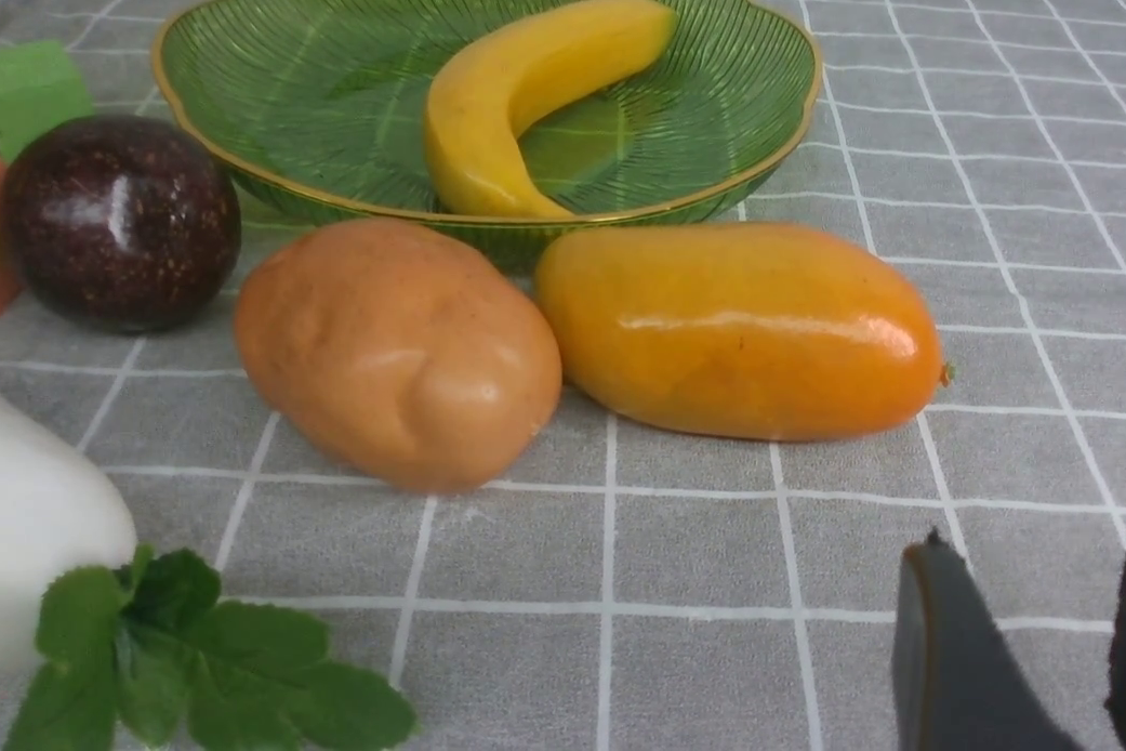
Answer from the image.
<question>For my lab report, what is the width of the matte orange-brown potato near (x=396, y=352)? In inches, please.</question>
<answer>~3.3 inches</answer>
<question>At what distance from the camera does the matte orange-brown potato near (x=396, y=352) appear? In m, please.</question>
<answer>~0.234 metres</answer>
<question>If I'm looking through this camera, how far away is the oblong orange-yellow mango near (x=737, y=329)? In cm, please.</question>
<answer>~26.3 centimetres</answer>
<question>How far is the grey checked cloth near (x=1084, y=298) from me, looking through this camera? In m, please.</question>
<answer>~0.356 metres</answer>
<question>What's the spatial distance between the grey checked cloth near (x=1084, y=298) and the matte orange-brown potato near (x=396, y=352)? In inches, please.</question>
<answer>~9.8 inches</answer>
